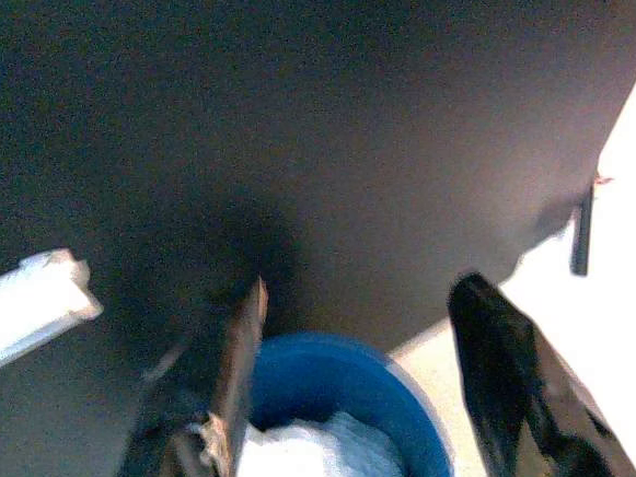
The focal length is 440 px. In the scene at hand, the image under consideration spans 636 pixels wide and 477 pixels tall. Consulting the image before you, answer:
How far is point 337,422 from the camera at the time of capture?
1.798 ft

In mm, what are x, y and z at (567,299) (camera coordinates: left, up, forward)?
(-460, -112, 817)

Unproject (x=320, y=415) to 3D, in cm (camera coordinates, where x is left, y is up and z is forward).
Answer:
(-0.3, -22.5, 56.1)

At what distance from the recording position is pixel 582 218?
0.884m

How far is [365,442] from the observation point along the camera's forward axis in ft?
1.733

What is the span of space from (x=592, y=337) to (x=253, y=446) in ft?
2.073

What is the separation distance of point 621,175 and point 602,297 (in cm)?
32.9

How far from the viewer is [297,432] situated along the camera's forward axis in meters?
0.524

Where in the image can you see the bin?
(342, 383)

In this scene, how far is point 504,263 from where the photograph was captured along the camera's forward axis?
0.815 meters

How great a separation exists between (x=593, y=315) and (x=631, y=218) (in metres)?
0.260

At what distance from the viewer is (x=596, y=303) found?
81.0cm

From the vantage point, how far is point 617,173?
98.5cm

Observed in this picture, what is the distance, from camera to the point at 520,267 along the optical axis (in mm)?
863
